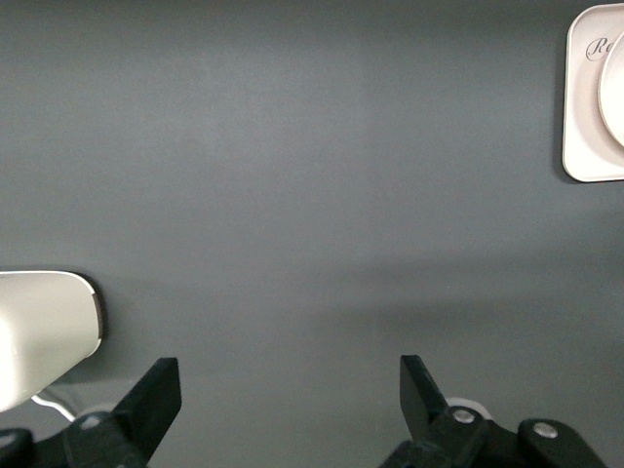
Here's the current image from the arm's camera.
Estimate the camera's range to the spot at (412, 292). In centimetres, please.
55.1 centimetres
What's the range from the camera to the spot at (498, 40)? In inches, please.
19.4 inches
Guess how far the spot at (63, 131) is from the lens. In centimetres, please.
52.3 centimetres
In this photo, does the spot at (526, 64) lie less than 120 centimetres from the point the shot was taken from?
Yes
